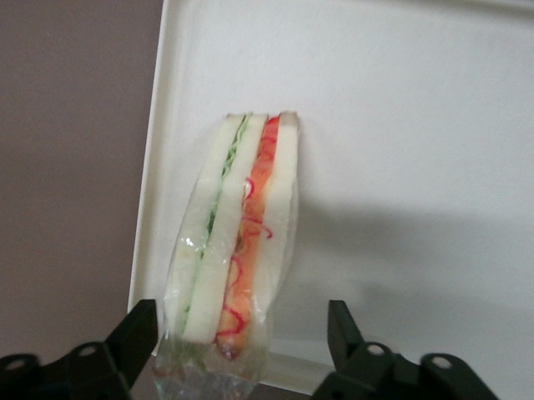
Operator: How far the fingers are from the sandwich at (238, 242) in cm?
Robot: Roughly 4.1 cm.
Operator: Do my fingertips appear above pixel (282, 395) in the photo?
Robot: Yes.
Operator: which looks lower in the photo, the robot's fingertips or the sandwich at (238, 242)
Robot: The robot's fingertips.
